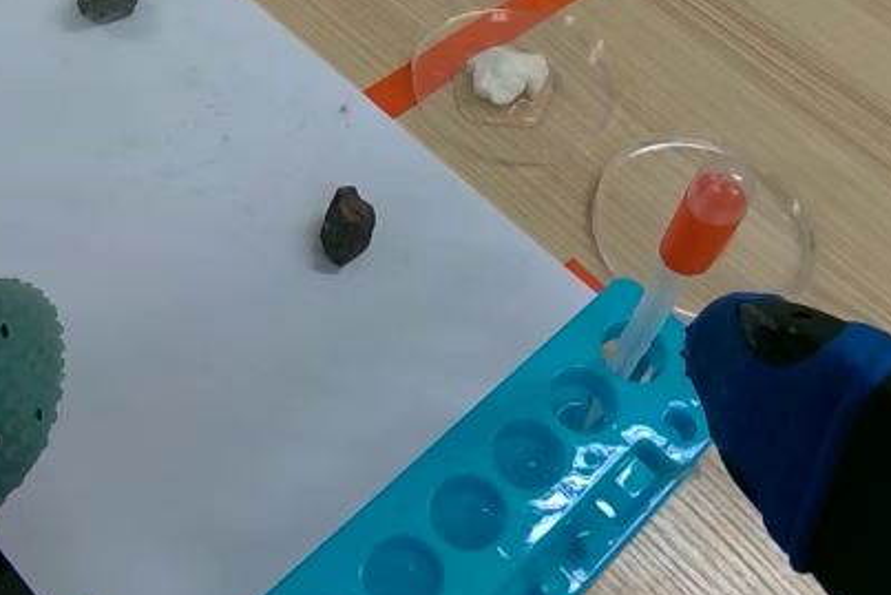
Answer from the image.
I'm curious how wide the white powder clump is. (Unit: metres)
0.033 m.
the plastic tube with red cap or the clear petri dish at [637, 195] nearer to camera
The plastic tube with red cap.
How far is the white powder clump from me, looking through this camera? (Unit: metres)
0.367 m.
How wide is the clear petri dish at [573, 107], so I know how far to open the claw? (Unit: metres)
0.090 m.
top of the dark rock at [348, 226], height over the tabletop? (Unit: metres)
0.019 m.
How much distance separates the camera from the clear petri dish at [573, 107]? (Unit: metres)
0.380 m.
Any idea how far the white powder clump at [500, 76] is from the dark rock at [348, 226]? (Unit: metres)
0.104 m.
